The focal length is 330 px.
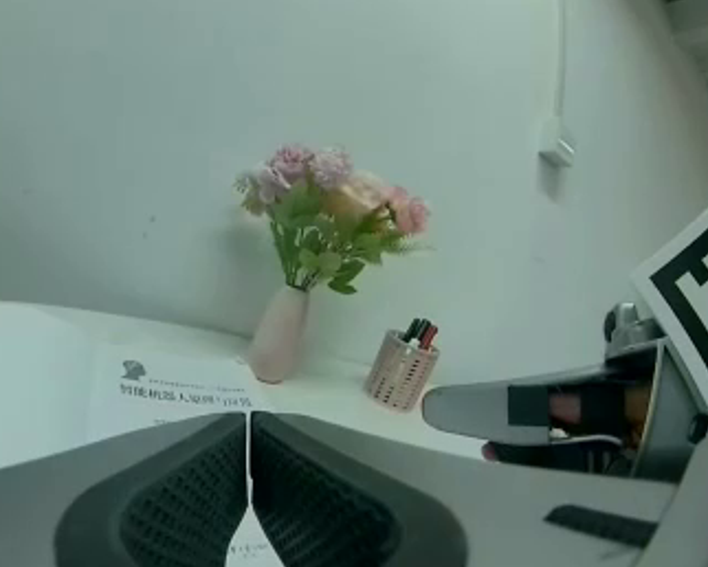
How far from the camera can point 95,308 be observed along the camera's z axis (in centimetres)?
41.3

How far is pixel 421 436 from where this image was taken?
0.449m

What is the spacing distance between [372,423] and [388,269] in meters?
0.288

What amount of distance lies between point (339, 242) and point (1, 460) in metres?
0.383

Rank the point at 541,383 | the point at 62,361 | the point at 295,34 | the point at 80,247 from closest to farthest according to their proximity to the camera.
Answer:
the point at 541,383 → the point at 62,361 → the point at 80,247 → the point at 295,34

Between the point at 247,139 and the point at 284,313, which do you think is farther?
the point at 247,139

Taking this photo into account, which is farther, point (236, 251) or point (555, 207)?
point (555, 207)

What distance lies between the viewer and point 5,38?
0.245 metres

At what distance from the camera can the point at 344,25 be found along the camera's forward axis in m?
0.493

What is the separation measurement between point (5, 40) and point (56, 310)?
1.485ft

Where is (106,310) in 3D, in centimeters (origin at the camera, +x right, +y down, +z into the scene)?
(-37.8, 5.1, 42.2)

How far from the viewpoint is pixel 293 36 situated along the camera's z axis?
459mm

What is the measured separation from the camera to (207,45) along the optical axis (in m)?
0.402

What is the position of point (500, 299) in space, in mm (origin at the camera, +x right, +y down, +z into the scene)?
(336, 40, 785)

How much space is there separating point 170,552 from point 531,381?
0.161m

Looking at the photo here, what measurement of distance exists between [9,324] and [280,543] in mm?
378

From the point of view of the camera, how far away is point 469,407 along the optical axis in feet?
0.597

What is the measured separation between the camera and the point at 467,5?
59.9 centimetres

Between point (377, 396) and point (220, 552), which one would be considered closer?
point (220, 552)

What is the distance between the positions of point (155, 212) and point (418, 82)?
1.728 feet

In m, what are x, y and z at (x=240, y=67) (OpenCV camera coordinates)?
(-0.158, -0.340, 0.434)

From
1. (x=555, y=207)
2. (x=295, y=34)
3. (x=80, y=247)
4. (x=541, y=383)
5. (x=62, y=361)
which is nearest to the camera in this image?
(x=541, y=383)

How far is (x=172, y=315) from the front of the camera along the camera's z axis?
0.474 m
